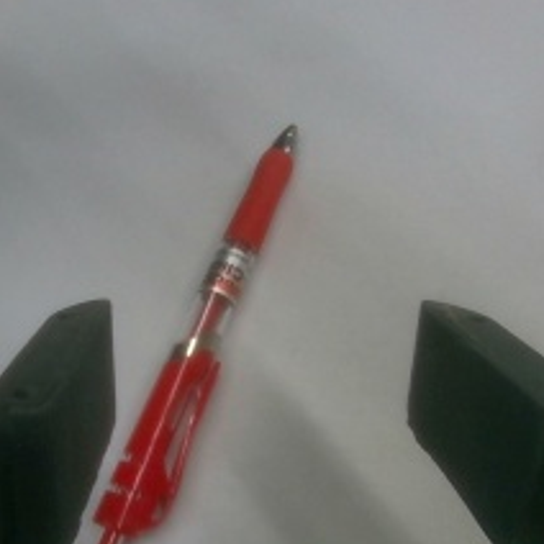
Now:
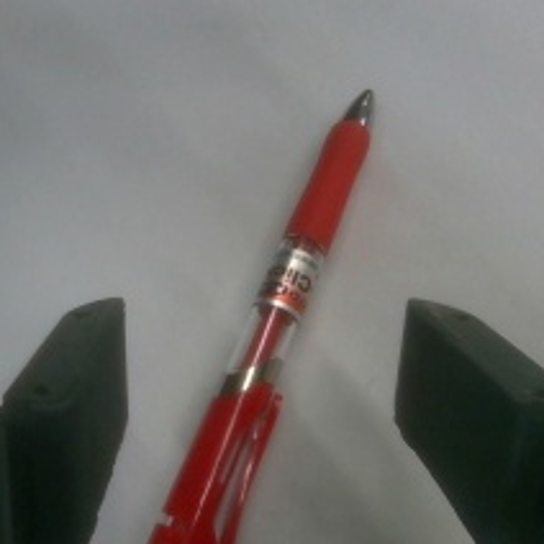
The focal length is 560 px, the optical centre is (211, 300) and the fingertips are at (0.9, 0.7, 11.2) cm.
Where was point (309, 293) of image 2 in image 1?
[242, 283]
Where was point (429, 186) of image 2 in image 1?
[343, 199]
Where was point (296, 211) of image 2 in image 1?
[232, 220]
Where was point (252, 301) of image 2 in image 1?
[195, 290]
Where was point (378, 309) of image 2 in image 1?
[304, 299]
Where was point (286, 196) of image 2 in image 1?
[223, 210]
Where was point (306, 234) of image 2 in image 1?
[240, 237]
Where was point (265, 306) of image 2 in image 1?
[206, 292]
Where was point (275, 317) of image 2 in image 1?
[214, 301]
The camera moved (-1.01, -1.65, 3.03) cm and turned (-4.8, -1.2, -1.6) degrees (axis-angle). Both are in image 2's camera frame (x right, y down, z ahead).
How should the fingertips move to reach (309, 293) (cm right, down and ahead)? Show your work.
Match in image 1: (242, 283)
Lens distortion: small
With the camera's turn undone = (242, 283) rotated by (4.8, 1.2, 1.6) degrees = (255, 237)
Parallax in y = 237 - 293 = -56 px
Pixels from centre = 237 - 300 = -63 px
Depth = (focal length * move down - pixels from centre * move ahead) / parallax = (560 * (-1.65) - (-63) * 3.03) / (-56) = (-924 - (-190.89)) / (-56) = -733.11 / (-56) = 13.1 cm
Right of the camera = (x - centre x) * depth / focal length = (309 - 211) * 13.1 / 560 = 2.3 cm
Down from the camera = (y - centre y) * depth / focal length = (293 - 300) * 13.1 / 560 = -0.2 cm
From the fingertips = (right, down, depth) - fingertips = (2.3, -0.2, 13.1) - (0.9, 0.7, 11.2) = (1.4, -0.9, 1.9) cm
Between the fingers? no
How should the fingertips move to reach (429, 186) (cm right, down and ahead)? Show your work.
Match in image 1: (343, 199)
Lens distortion: small
With the camera's turn undone = (343, 199) rotated by (4.8, 1.2, 1.6) degrees = (362, 153)
Parallax in x = 362 - 429 = -67 px
Pixels from centre = 362 - 211 = 151 px
Depth = (focal length * move right - pixels from centre * move ahead) / parallax = (560 * (-1.01) - 151 * 3.03) / (-67) = (-565.6 - 457.53) / (-67) = -1023.13 / (-67) = 15.3 cm
Right of the camera = (x - centre x) * depth / focal length = (429 - 211) * 15.3 / 560 = 6.0 cm
Down from the camera = (y - centre y) * depth / focal length = (186 - 300) * 15.3 / 560 = -3.1 cm
From the fingertips = (right, down, depth) - fingertips = (6.0, -3.1, 15.3) - (0.9, 0.7, 11.2) = (5.1, -3.8, 4.1) cm
Between the fingers? no
